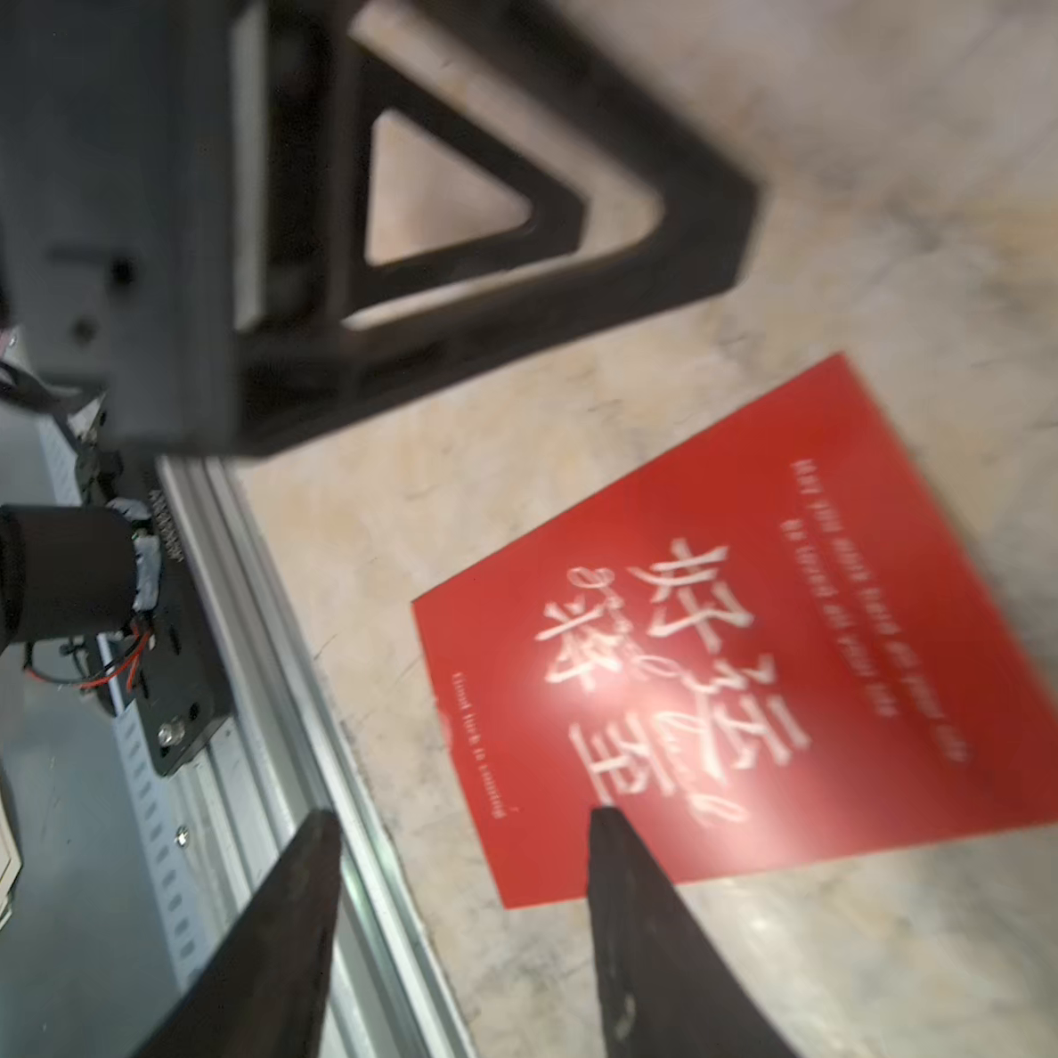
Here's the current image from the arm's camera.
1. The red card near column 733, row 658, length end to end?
Roughly 14.2 cm
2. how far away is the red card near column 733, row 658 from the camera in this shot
Roughly 14.2 cm
